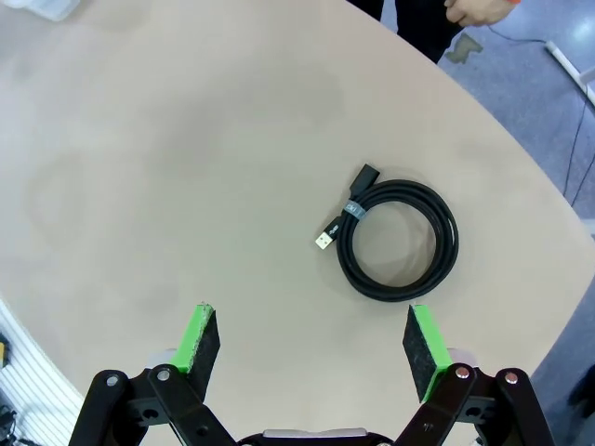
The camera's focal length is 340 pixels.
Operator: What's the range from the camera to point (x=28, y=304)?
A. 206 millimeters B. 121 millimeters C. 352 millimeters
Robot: C
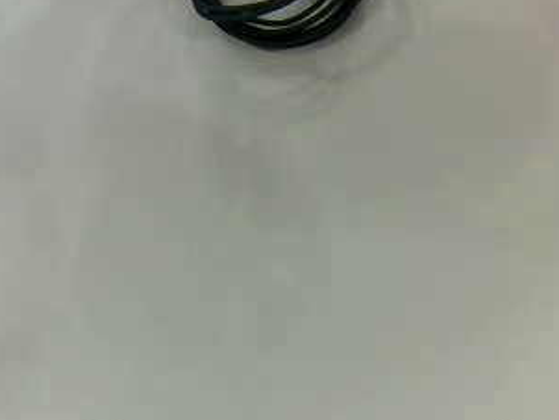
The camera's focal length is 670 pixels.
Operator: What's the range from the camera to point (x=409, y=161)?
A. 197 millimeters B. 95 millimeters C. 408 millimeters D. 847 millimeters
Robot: C
